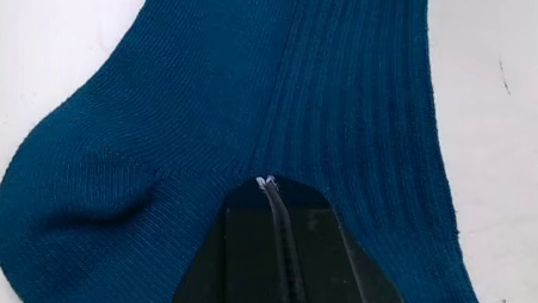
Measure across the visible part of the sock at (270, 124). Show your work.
Real size ≈ 9.5 cm
Edges: (10, 166), (432, 99)
Size in the image = sqrt((432 - 10)^2 + (166 - 99)^2) = 427 px
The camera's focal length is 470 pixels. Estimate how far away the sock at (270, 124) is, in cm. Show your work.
Distance = focal length * real size / size in the image = 470 * 9.5 / 427 = 10.5 cm
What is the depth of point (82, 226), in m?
0.088
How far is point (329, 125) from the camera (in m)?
0.105
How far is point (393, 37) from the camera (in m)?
0.117
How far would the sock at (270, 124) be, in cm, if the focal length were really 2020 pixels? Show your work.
Distance = focal length * real size / size in the image = 2020 * 9.5 / 427 = 44.9 cm
